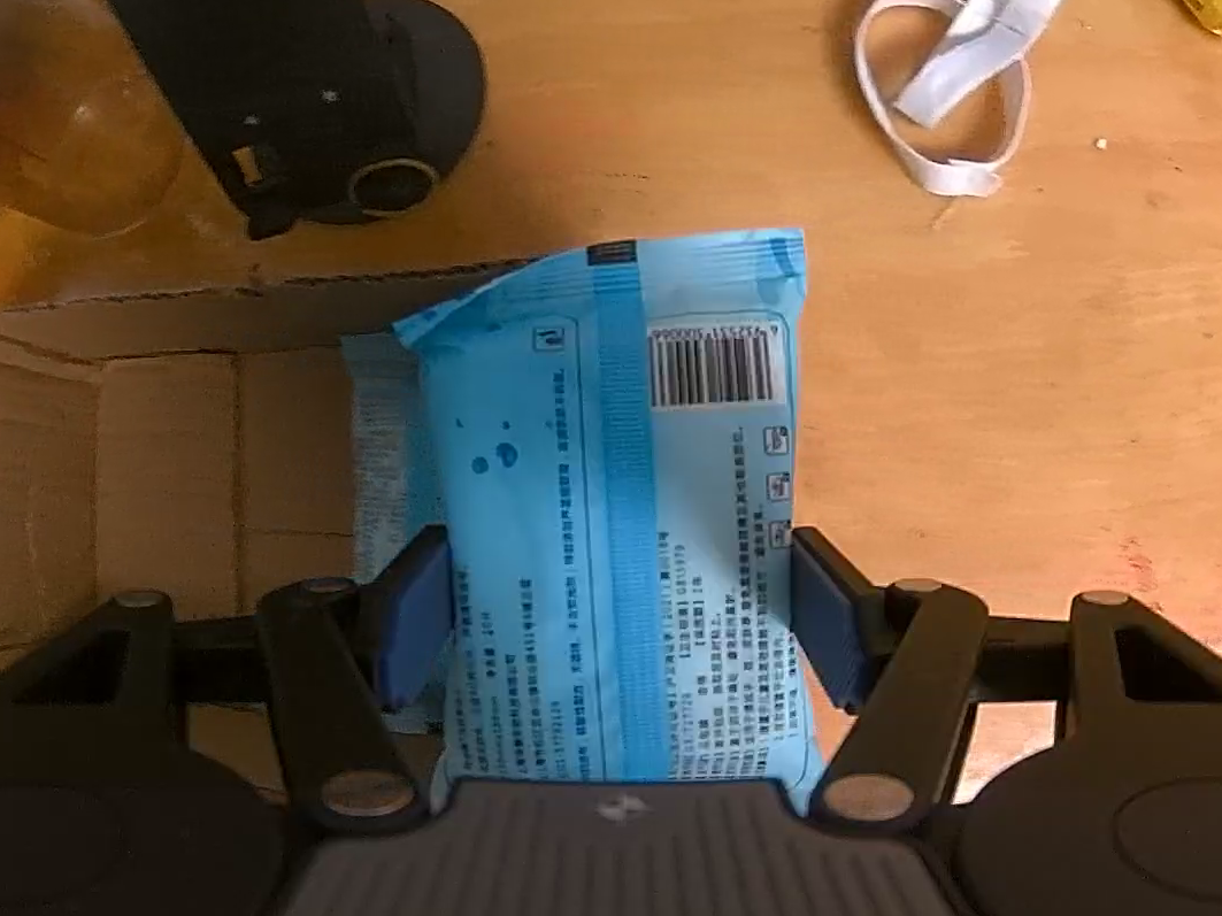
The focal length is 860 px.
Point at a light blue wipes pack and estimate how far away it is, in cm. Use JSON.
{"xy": [620, 438], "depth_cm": 13.1}
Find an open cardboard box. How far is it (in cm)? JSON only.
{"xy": [159, 463], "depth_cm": 27.2}
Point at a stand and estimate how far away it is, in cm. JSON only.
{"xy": [252, 24], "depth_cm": 19.7}
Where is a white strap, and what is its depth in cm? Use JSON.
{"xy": [952, 71], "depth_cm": 25.1}
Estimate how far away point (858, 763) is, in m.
0.060
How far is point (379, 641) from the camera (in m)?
0.094
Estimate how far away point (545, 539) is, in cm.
12.9
